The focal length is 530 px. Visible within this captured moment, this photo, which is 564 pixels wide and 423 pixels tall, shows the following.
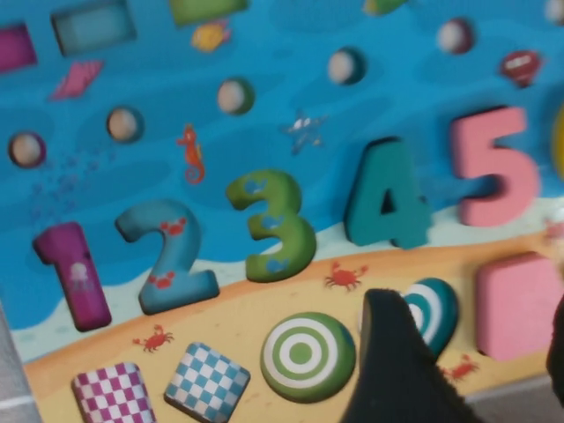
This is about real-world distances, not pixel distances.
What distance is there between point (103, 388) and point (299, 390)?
71 mm

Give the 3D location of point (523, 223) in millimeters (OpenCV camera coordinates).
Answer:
(87, 3, 195)

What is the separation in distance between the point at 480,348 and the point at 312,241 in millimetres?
74

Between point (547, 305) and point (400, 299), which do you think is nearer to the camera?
point (400, 299)

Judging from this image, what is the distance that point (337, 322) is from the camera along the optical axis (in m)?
0.197

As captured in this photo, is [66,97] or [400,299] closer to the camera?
[400,299]

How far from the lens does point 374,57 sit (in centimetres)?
18.6

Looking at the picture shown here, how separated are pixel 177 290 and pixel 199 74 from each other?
0.249ft

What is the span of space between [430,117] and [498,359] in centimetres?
9.1

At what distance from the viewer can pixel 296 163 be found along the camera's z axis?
188 mm

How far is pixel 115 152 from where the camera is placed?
0.185m

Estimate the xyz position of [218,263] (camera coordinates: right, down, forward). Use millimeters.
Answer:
(-23, 17, 191)

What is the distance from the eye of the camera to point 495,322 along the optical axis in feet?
0.633

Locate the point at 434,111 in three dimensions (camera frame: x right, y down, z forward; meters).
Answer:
(0.053, -0.037, 0.189)

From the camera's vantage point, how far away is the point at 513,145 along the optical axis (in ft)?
0.625

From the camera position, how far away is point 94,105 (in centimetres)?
18.3

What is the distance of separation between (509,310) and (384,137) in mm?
76

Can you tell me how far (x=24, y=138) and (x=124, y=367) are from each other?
0.284ft

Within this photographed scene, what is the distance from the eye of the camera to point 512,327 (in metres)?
0.194

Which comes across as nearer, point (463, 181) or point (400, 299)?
point (400, 299)

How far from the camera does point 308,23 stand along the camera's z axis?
183 mm
